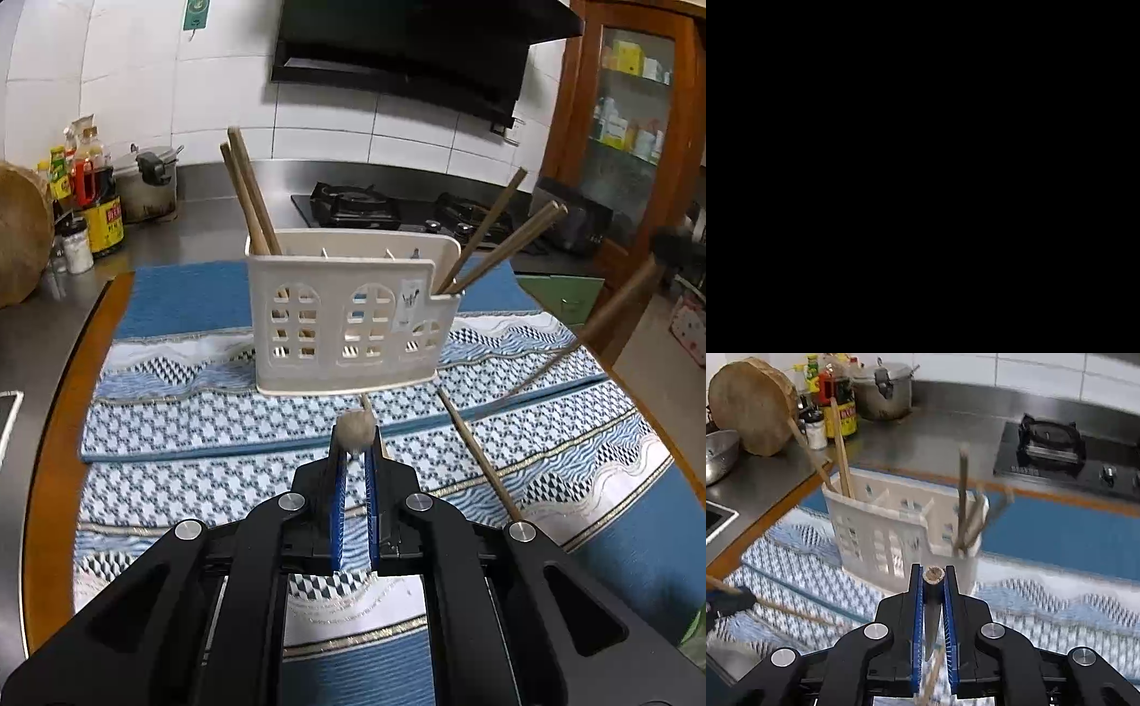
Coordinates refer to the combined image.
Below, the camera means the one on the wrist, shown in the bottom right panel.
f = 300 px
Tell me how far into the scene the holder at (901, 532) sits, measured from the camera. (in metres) Around 0.318m
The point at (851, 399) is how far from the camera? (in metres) Around 0.841m
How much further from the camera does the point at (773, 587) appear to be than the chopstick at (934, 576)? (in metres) Around 0.289m
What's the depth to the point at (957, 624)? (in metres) Around 0.088m
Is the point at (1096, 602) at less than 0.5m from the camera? Yep
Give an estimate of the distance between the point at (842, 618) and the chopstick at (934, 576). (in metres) Around 0.295m
